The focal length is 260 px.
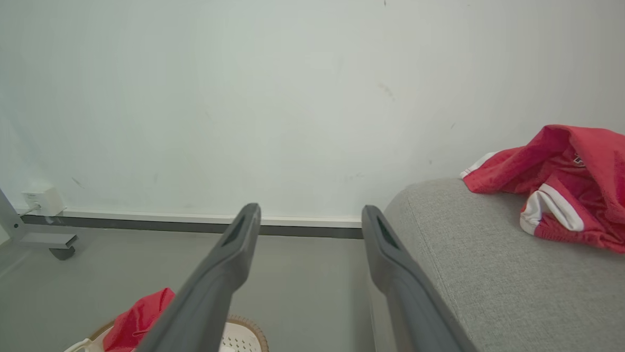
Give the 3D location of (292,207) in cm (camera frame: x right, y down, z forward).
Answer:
(-6.0, 9.1, 75.0)

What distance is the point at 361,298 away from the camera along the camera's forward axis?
23.60 inches

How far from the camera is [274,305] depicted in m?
0.59

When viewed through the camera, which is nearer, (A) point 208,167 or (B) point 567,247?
(B) point 567,247

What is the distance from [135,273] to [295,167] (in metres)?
0.53

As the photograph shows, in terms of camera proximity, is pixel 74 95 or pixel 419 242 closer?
pixel 419 242

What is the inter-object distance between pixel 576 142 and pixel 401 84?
0.38 m

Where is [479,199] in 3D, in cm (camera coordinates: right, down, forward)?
(22.2, 3.1, 33.8)

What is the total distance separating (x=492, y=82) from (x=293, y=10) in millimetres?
438

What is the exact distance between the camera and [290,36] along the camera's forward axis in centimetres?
54.9

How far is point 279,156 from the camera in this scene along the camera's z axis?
2.224 ft

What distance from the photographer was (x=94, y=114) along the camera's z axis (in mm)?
669

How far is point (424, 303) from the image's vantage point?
63mm

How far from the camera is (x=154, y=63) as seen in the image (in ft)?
1.96

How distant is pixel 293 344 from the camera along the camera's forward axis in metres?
0.51

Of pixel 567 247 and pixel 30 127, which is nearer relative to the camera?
pixel 567 247

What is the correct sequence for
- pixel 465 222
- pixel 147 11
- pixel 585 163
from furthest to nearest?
1. pixel 147 11
2. pixel 465 222
3. pixel 585 163

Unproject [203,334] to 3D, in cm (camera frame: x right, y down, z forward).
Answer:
(-2.7, 3.9, 6.0)

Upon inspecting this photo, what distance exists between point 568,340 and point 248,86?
63.9 centimetres

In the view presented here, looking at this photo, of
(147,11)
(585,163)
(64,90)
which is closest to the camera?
(585,163)

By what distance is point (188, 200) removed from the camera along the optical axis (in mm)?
771

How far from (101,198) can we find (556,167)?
1.07 m

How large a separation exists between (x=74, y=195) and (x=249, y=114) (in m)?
0.67
